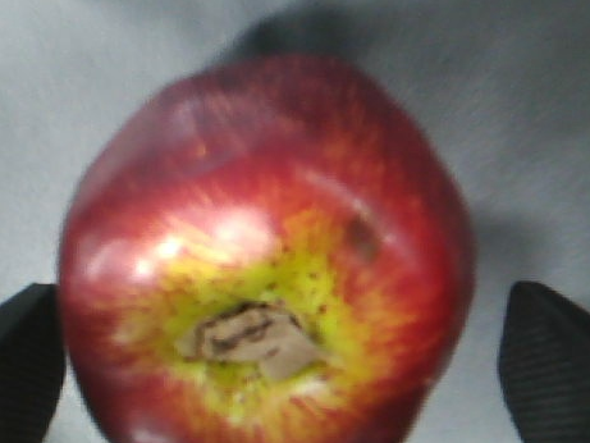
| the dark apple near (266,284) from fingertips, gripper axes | 0 centimetres to the left; 3 centimetres up; 3 centimetres back |
